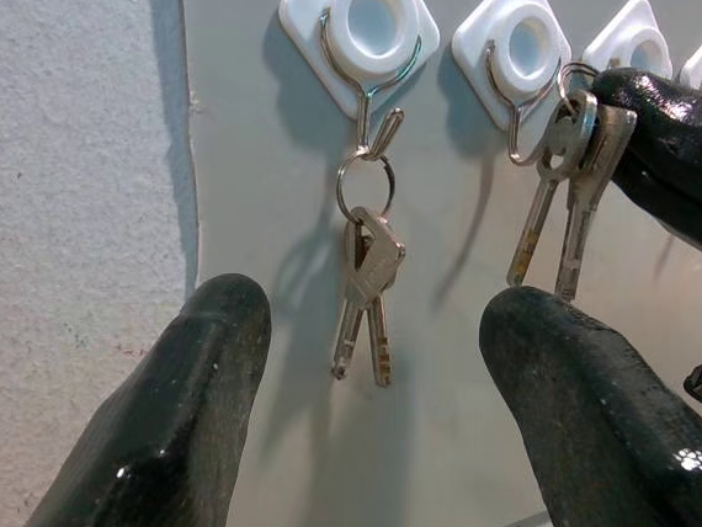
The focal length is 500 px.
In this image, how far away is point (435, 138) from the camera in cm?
17.1

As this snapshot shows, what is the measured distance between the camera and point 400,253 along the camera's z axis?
14.2 cm

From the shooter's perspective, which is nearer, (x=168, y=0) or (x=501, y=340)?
(x=501, y=340)

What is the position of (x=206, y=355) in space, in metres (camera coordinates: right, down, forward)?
(-0.020, 0.013, 0.069)

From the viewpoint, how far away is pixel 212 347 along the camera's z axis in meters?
0.071

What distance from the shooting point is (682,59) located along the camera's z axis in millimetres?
217

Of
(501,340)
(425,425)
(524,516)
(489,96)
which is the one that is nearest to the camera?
(501,340)

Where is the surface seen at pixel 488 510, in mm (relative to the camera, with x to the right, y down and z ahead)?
(60, 108, 219)

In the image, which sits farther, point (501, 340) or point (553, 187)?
point (553, 187)

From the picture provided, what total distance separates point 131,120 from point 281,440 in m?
0.110

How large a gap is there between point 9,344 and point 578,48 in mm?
213

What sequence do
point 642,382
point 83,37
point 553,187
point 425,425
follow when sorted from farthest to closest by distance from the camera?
point 425,425 → point 553,187 → point 83,37 → point 642,382

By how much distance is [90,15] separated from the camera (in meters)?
0.126

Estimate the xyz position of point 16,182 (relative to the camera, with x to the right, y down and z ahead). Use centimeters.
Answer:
(-8.6, -2.1, 12.6)

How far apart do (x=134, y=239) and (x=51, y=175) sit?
0.087 ft

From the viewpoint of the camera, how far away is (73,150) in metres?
0.130

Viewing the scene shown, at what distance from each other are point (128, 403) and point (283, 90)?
10.8 centimetres

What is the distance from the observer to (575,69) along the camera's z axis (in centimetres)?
19.0

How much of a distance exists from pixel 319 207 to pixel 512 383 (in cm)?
8.5

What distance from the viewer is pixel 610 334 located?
75mm

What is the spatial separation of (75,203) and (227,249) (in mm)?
42

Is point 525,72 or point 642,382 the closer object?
point 642,382

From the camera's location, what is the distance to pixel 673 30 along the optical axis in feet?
0.692
